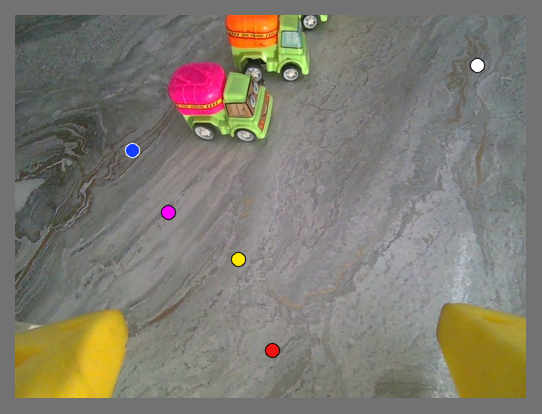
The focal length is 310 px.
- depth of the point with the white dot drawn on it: 193 millimeters.
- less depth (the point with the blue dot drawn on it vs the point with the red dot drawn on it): The point with the red dot drawn on it.
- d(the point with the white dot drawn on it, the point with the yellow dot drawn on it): 188 millimeters.
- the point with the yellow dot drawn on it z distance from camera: 149 millimeters.
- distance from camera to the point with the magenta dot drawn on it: 162 millimeters.
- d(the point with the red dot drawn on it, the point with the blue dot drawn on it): 133 millimeters.
